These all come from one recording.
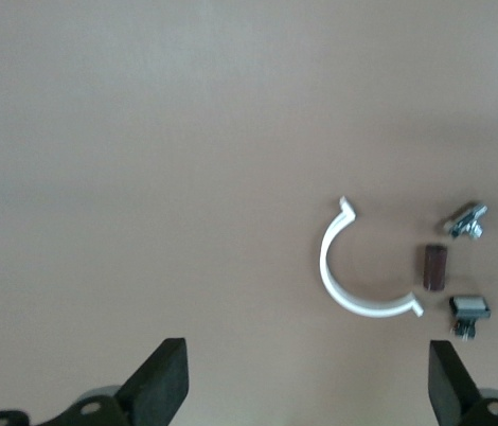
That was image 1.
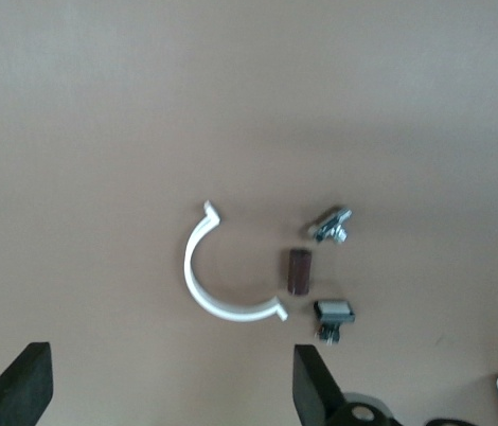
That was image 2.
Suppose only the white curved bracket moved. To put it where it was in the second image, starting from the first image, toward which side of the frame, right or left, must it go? Left.
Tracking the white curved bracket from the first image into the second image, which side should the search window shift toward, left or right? Left.
